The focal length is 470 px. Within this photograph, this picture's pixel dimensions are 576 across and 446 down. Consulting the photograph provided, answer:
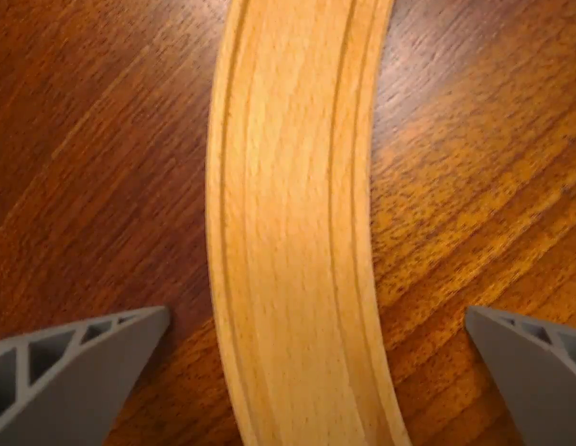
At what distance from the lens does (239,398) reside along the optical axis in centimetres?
11.6

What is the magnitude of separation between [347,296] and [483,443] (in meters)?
0.058

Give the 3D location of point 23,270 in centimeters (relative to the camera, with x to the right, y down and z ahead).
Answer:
(-7.7, 1.4, 13.2)

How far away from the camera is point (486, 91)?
116 millimetres

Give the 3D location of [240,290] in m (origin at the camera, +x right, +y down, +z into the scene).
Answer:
(-0.012, 0.017, 0.114)

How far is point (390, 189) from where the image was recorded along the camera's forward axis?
0.395ft

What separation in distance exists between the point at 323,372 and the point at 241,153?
0.187 ft

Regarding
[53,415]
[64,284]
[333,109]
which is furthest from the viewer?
[64,284]

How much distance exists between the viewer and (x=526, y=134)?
0.116 m

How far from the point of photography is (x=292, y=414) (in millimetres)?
115

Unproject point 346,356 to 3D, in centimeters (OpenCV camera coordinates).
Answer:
(1.4, 3.3, 11.4)

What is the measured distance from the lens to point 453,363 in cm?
12.2

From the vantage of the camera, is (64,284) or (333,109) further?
(64,284)

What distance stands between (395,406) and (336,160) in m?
0.062

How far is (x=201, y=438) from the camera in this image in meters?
0.130

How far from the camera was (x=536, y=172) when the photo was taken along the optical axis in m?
0.116

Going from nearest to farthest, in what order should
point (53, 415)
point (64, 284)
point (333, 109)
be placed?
point (53, 415)
point (333, 109)
point (64, 284)

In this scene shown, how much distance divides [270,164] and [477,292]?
6.4 centimetres

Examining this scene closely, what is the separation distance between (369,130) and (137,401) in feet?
0.322

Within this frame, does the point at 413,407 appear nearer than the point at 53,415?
No

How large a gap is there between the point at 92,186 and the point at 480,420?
0.124m

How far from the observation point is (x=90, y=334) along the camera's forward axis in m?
0.095
